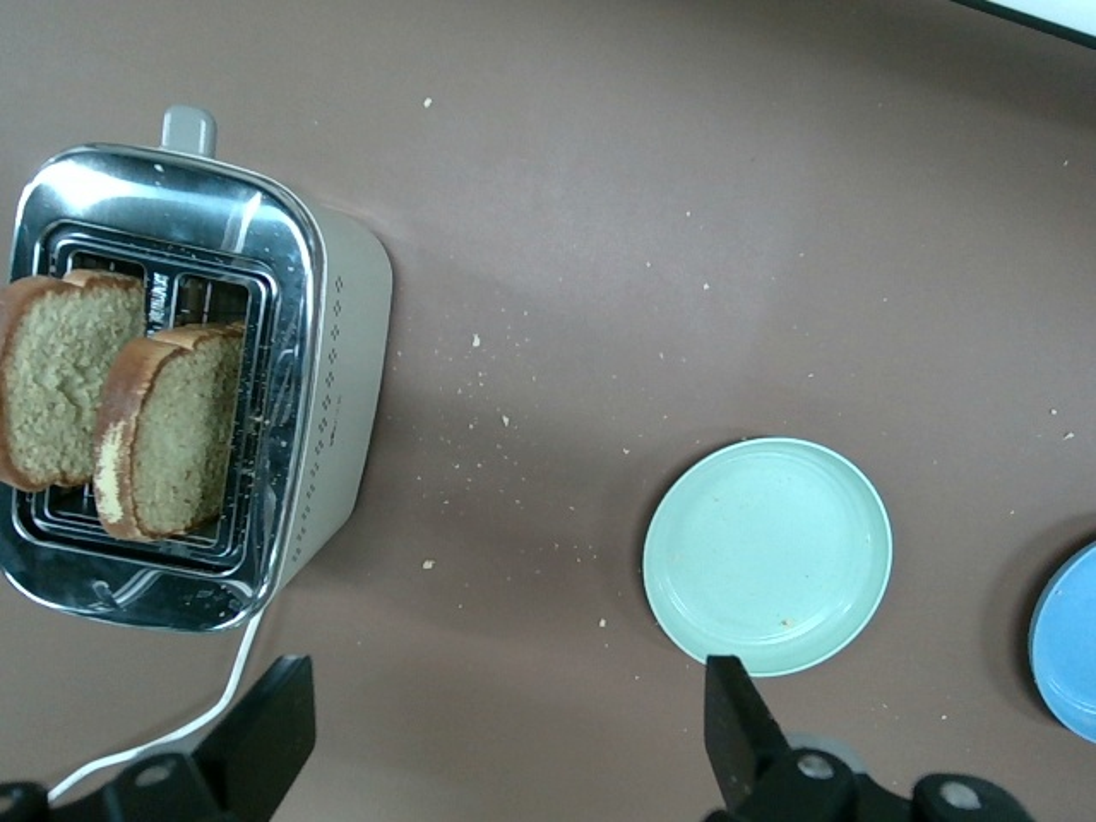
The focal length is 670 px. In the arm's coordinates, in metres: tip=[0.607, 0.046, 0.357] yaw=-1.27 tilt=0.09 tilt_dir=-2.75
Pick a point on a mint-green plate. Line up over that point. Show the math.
Mint-green plate: at (766, 552)
Spot straight below the gripper: (536, 414)
Error right in the picture ~ 0.185 m
Error up in the picture ~ -0.116 m
Picture right, in the arm's axes = (cos(yaw), sin(yaw)) = (cos(-1.27), sin(-1.27)) = (0.296, -0.955)
Picture up, in the arm's axes = (-sin(yaw), cos(yaw)) = (0.955, 0.296)
Move = error right * picture right + error up * picture up = 0.185 * (0.296, -0.955) + (-0.116) * (0.955, 0.296) = (-0.056, -0.211) m
Goal = tip + move = (0.607, 0.046) + (-0.056, -0.211) = (0.551, -0.165) m
Distance to move = sqrt((-0.056)**2 + (-0.211)**2) = 0.218 m
Lined up already (within 0.02 m)? 0.218 >= 0.02, so no
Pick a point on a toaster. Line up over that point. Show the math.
Toaster: at (226, 247)
Spot straight below the gripper: (536, 414)
Error right in the picture ~ -0.144 m
Error up in the picture ~ 0.118 m
Picture right, in the arm's axes = (cos(yaw), sin(yaw)) = (cos(-1.27), sin(-1.27)) = (0.296, -0.955)
Picture up, in the arm's axes = (-sin(yaw), cos(yaw)) = (0.955, 0.296)
Move = error right * picture right + error up * picture up = -0.144 * (0.296, -0.955) + 0.118 * (0.955, 0.296) = (0.070, 0.172) m
Goal = tip + move = (0.607, 0.046) + (0.070, 0.172) = (0.677, 0.218) m
Distance to move = sqrt(0.070**2 + 0.172**2) = 0.186 m
Lined up already (within 0.02 m)? 0.186 >= 0.02, so no
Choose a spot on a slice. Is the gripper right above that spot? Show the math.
Slice: at (65, 326)
Spot straight below the gripper: (536, 414)
Error right in the picture ~ -0.213 m
Error up in the picture ~ 0.082 m
Picture right, in the arm's axes = (cos(yaw), sin(yaw)) = (cos(-1.27), sin(-1.27)) = (0.296, -0.955)
Picture up, in the arm's axes = (-sin(yaw), cos(yaw)) = (0.955, 0.296)
Move = error right * picture right + error up * picture up = -0.213 * (0.296, -0.955) + 0.082 * (0.955, 0.296) = (0.015, 0.228) m
Goal = tip + move = (0.607, 0.046) + (0.015, 0.228) = (0.622, 0.274) m
Distance to move = sqrt(0.015**2 + 0.228**2) = 0.228 m
Lined up (within 0.02 m)? 0.228 >= 0.02, so no
